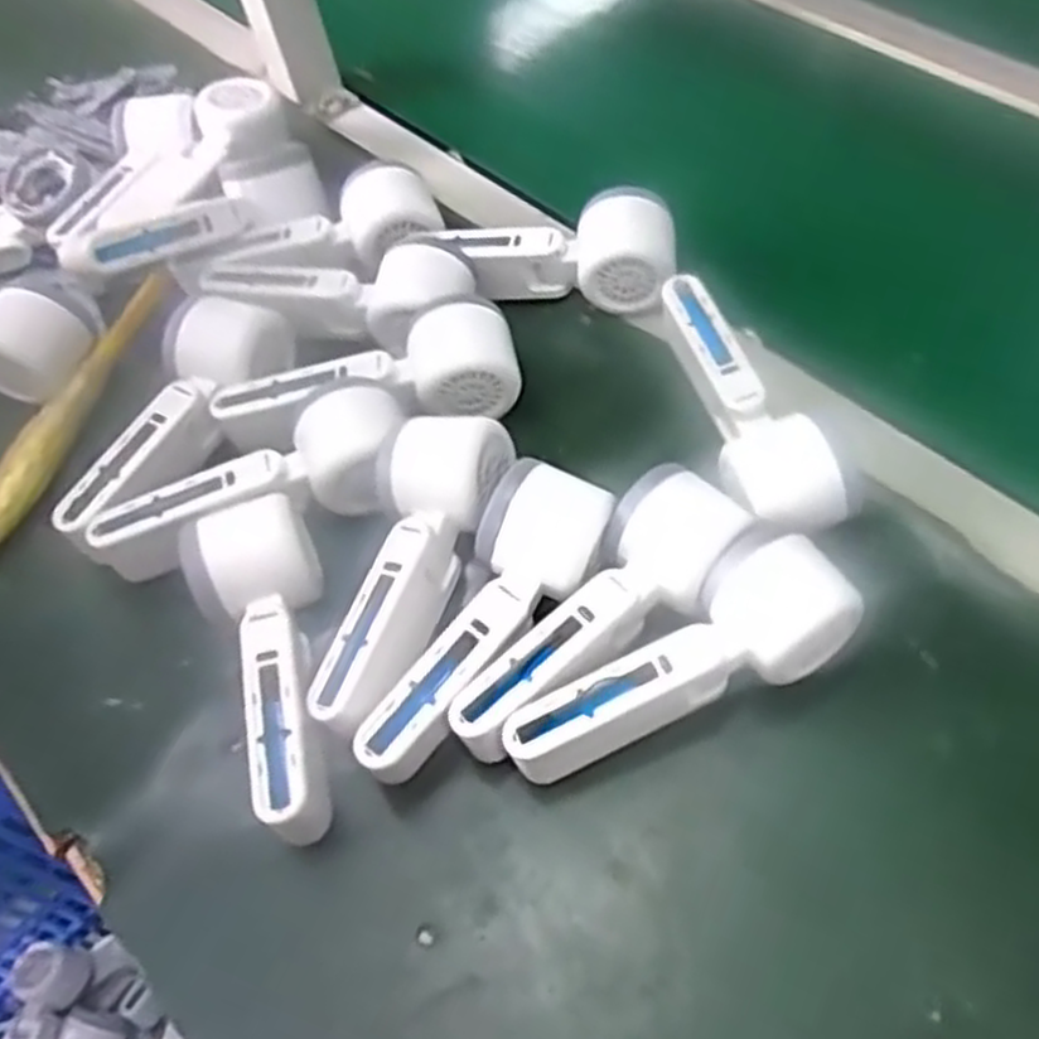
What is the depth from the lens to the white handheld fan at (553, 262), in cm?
60.6
